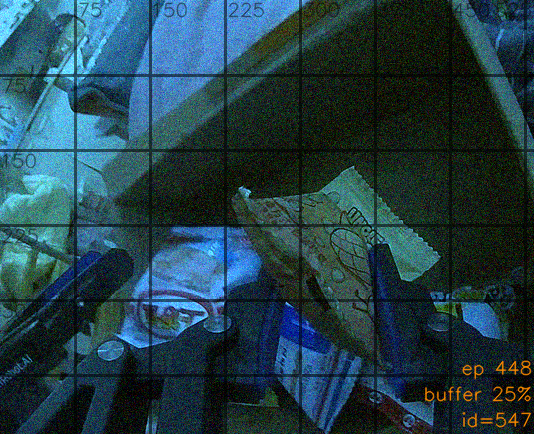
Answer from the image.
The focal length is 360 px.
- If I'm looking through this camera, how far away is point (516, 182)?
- 6.2 inches
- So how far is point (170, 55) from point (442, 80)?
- 18.0 inches
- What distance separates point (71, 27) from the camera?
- 92.8 inches
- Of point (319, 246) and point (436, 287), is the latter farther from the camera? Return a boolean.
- True
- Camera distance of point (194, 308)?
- 8.2 inches
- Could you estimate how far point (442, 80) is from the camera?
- 6.7 inches
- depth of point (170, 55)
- 20.0 inches
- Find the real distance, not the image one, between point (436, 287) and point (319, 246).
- 4.9 inches
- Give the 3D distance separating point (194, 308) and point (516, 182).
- 7.6 inches
